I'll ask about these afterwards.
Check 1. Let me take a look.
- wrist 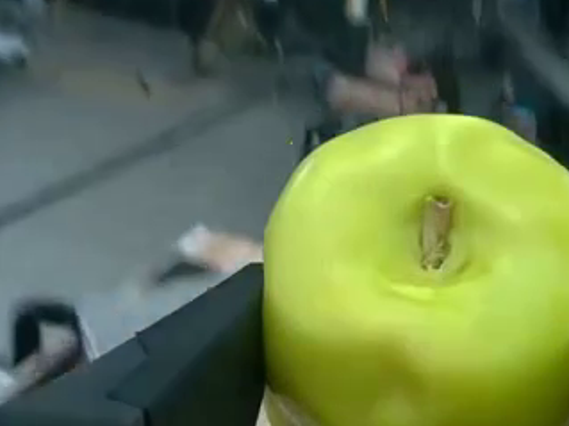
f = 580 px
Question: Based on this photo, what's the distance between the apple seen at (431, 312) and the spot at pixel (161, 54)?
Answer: ~5396 millimeters

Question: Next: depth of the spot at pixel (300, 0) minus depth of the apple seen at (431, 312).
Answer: ~4399 millimeters

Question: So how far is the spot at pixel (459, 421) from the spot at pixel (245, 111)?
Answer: ~4340 millimeters

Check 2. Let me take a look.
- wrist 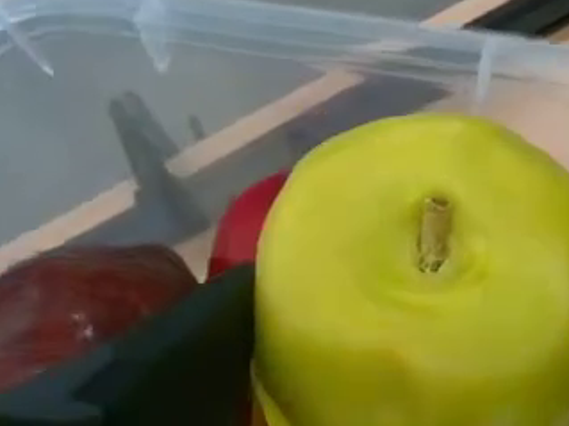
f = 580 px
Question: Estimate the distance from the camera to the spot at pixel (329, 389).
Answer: ~88 millimeters

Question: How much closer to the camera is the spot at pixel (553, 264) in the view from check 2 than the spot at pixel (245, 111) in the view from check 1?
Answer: 4257 millimeters

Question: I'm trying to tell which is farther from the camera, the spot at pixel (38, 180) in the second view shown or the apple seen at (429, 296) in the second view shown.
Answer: the spot at pixel (38, 180) in the second view shown

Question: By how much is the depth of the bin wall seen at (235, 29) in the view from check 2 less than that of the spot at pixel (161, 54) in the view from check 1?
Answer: 5045 millimeters

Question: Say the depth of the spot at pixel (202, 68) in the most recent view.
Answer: ~160 millimeters

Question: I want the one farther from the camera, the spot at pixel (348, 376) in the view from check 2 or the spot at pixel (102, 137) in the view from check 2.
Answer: the spot at pixel (102, 137) in the view from check 2

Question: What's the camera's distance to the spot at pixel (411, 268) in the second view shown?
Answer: ~90 millimeters

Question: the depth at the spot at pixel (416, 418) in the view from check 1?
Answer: ~85 millimeters

